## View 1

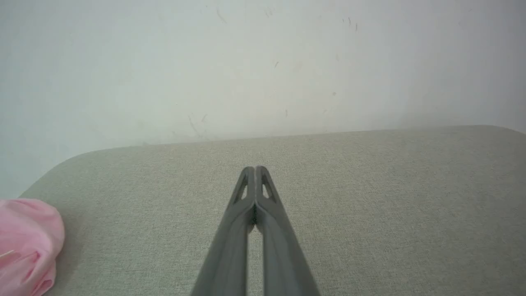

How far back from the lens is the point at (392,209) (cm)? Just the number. 25.4
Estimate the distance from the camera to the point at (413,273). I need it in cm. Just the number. 19.5
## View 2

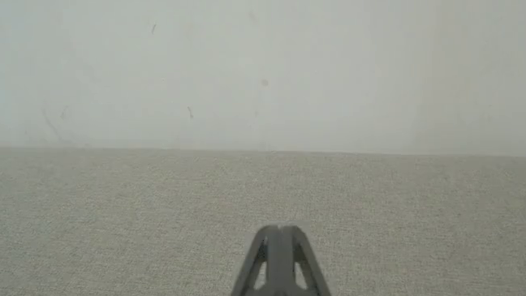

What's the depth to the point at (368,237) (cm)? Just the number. 31.0
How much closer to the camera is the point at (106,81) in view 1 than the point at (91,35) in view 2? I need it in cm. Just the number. 14.4
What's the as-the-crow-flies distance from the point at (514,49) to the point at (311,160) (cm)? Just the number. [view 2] 30.0
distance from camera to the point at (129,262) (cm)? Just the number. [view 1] 21.8
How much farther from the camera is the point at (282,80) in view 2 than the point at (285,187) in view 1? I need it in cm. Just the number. 30.0
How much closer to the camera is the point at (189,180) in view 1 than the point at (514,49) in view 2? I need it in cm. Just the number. 18.7
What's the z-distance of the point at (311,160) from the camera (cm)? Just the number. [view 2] 45.6
